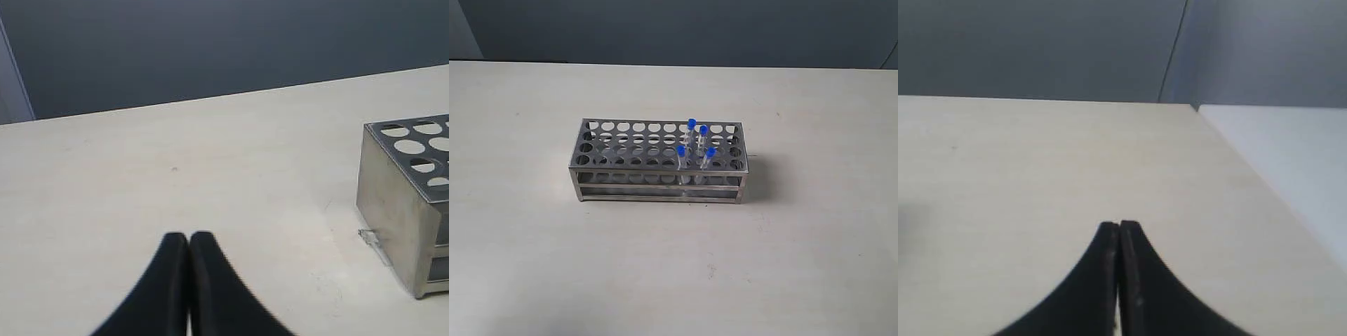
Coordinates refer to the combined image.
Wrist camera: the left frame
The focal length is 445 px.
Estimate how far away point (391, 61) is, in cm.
103.8
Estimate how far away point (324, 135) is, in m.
0.57
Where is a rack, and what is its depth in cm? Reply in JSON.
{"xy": [402, 213], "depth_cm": 33.8}
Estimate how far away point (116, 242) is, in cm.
43.5
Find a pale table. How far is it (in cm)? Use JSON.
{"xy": [58, 213], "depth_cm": 49.1}
